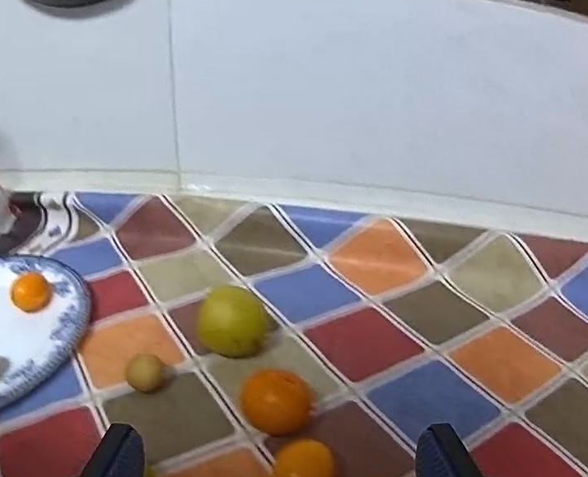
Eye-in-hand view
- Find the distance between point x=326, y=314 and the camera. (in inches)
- I'd say 15.7 in.
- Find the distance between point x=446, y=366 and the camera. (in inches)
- I'd say 13.6 in.
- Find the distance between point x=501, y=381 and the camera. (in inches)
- I'd say 13.1 in.
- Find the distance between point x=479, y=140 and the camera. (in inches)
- I'd say 17.1 in.
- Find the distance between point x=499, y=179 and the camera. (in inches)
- I'd say 17.6 in.
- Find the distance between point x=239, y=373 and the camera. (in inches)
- I'd say 13.2 in.
